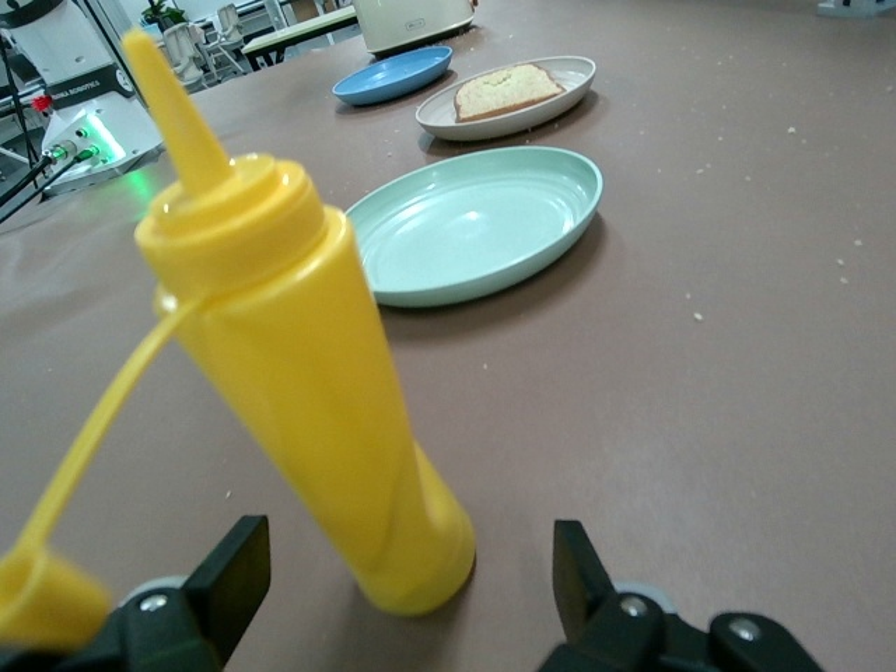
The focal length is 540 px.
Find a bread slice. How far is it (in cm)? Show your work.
Pixel: (508, 90)
Edge pixels: (454, 105), (551, 77)
Apparent size = sqrt((551 - 454)^2 + (105 - 77)^2) = 101 px
True size ≈ 10.9 cm
Depth = focal length * true size / apparent size = 540 * 10.9 / 101 = 58.3 cm
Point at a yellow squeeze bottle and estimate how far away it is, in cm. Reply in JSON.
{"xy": [241, 241], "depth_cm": 9.9}
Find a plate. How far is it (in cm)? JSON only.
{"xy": [473, 223], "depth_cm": 39.9}
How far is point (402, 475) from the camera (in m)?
0.145
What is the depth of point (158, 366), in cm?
37.1
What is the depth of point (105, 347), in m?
0.415
